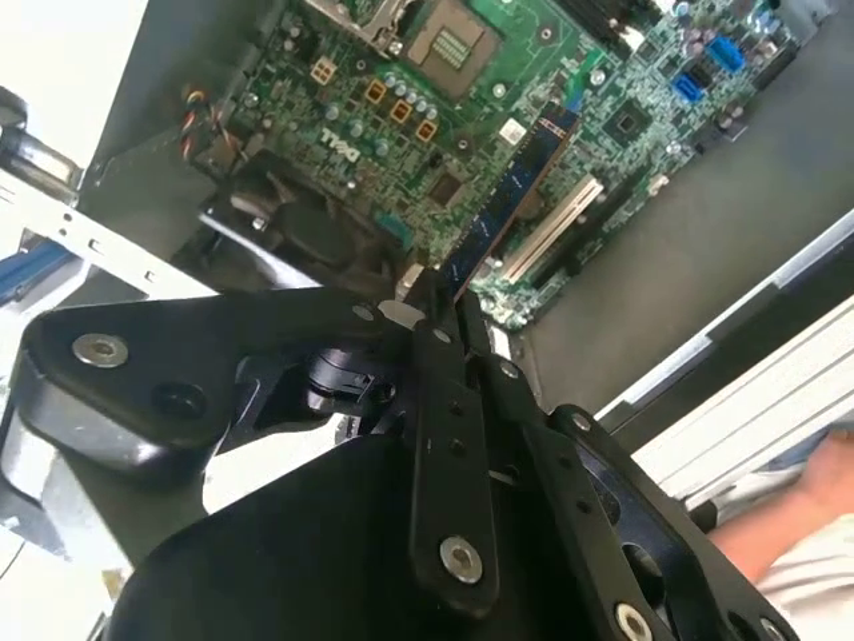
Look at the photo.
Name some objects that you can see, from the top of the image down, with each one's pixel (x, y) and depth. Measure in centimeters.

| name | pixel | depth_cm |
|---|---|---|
| green computer motherboard | [411, 114] | 31.9 |
| black cooling fan | [294, 234] | 24.4 |

